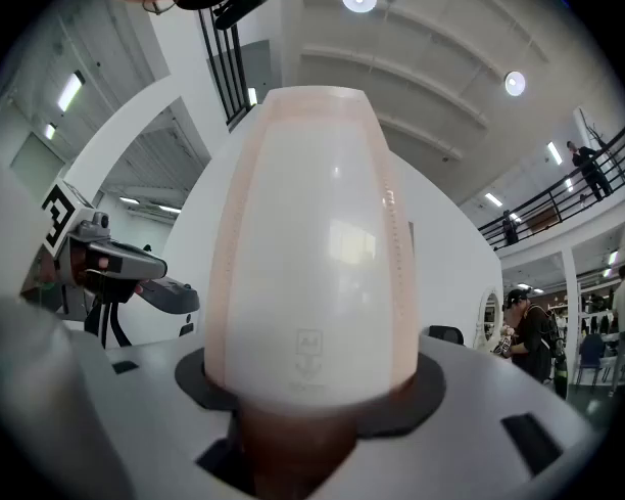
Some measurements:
Q1. Which is further off, the point at column 228, row 155 or the point at column 397, row 133?
A1. point at column 397, row 133

Q2. is the point at column 431, row 231 more distant from the lens than the point at column 418, row 161
A2. No

Q3. How far back from the lens is the point at column 433, row 262 in cm? Digits only.
A3. 121

Q4. Is it the case that the point at column 443, row 216 lies farther from the camera than the point at column 431, row 264?
A4. Yes

Q5. how far the point at column 397, row 133 from the point at column 431, row 264
Use cm. Digits only.
A5. 427

